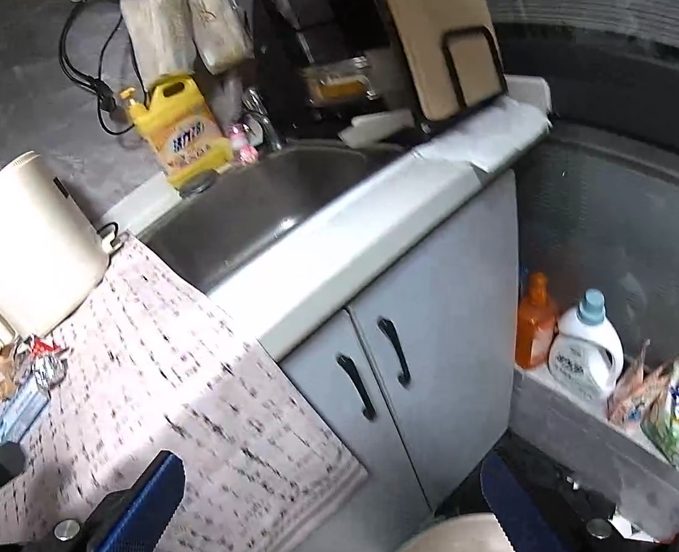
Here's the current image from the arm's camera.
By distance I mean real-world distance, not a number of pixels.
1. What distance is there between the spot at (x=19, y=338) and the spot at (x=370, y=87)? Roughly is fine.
77 cm.
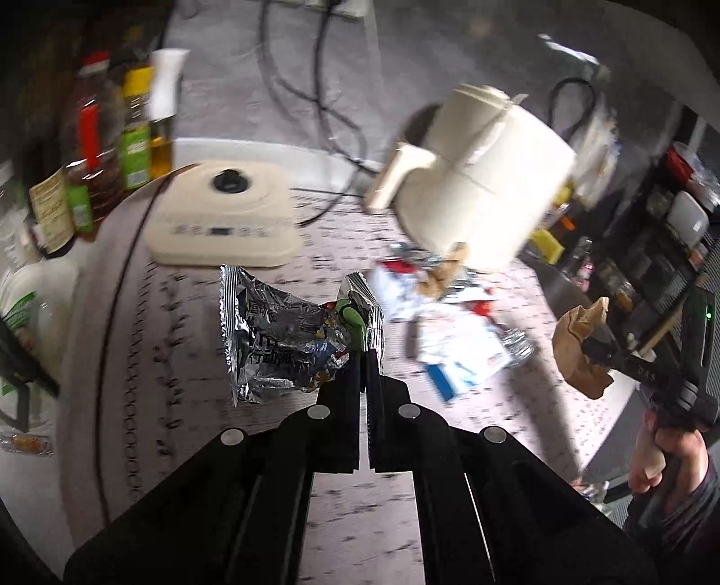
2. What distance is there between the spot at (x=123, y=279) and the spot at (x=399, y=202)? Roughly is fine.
42 cm.
